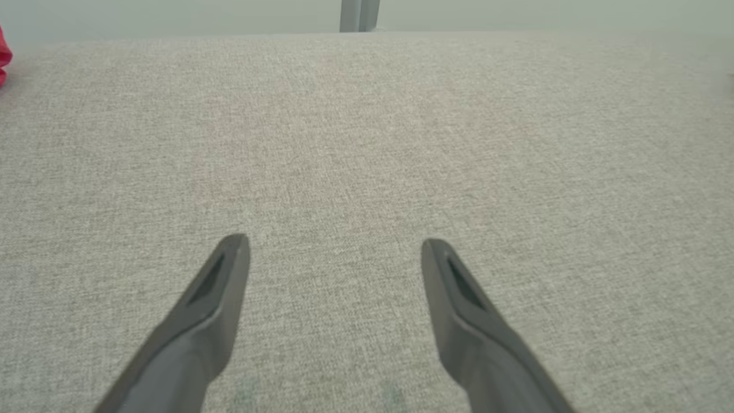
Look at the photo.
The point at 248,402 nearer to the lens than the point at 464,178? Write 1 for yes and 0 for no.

1

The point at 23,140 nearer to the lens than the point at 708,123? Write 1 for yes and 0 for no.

1

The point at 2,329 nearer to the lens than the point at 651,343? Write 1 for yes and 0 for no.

1

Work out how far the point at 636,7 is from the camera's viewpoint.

0.820 m

